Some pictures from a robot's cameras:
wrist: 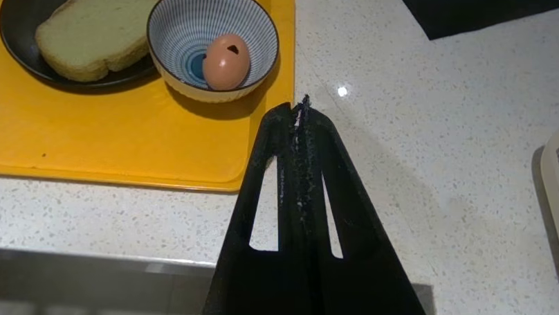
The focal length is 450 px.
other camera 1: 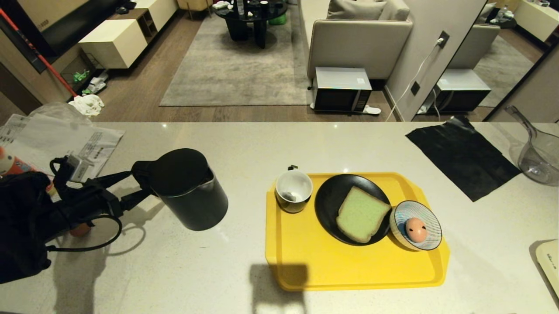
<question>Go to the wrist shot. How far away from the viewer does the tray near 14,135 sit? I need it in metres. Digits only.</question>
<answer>0.360</answer>
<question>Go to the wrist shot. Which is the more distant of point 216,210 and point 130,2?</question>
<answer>point 130,2</answer>
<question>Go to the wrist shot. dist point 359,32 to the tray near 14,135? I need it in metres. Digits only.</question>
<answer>0.342</answer>
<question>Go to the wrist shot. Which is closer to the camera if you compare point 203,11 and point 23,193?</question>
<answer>point 23,193</answer>
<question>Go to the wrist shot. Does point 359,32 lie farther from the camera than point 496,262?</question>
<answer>Yes.</answer>
